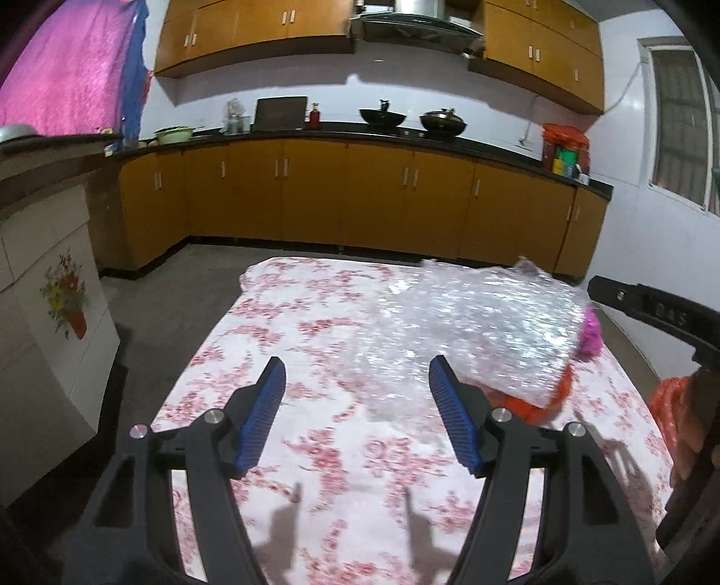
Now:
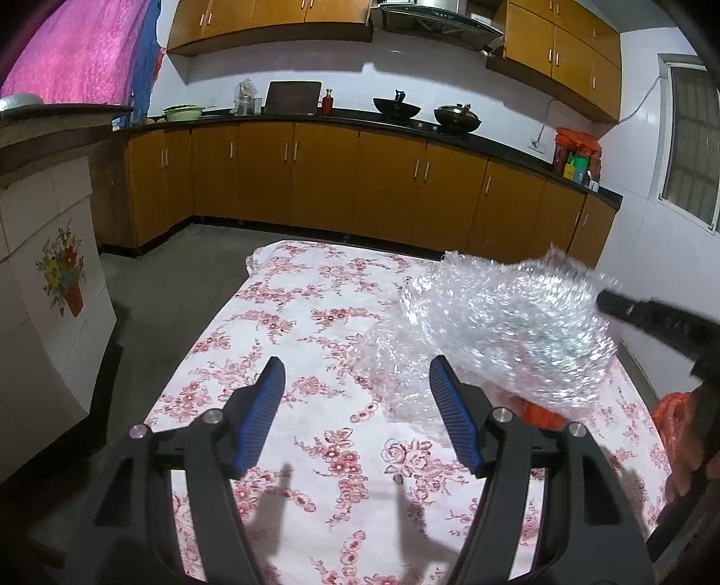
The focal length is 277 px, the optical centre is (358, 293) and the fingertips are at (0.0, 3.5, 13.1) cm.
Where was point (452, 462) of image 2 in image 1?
[430, 456]
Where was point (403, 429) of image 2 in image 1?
[382, 428]
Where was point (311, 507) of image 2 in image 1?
[295, 499]
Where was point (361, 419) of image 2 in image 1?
[343, 419]
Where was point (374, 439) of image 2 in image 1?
[355, 437]
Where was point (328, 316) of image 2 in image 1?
[314, 326]
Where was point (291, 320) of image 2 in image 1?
[280, 332]
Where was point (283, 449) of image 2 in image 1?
[271, 447]
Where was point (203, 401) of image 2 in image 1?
[200, 408]
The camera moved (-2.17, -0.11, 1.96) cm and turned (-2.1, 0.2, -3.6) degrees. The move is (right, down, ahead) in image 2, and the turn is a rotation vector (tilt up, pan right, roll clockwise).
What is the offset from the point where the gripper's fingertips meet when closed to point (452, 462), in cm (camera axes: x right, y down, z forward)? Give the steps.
Match in image 1: (430, 456)
Lens distortion: too large to triangulate
Depth: about 16.5 cm
Right of the camera: about 6.8 cm
Down from the camera: about 12.2 cm
Offset = (right, down, depth) - fingertips = (6.8, 12.2, 16.5) - (0.0, 3.5, 13.1) = (6.8, 8.7, 3.4) cm
Is that point where the fingertips would close? no
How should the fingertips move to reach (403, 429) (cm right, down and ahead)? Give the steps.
Match in image 1: (382, 428)
Lens distortion: too large to triangulate
Depth: about 18.8 cm
Right of the camera: about 3.4 cm
Down from the camera: about 10.2 cm
Offset = (right, down, depth) - fingertips = (3.4, 10.2, 18.8) - (0.0, 3.5, 13.1) = (3.4, 6.7, 5.7) cm
Is that point where the fingertips would close? no
